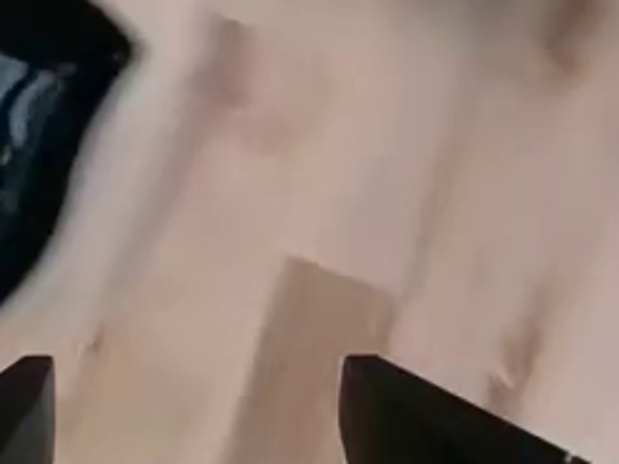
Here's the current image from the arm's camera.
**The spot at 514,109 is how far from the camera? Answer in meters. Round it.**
approx. 0.28 metres

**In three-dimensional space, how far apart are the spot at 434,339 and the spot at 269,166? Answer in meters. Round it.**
approx. 0.08 metres

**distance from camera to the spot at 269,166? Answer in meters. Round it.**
approx. 0.25 metres

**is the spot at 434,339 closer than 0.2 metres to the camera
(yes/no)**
no

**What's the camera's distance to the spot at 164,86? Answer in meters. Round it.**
approx. 0.25 metres

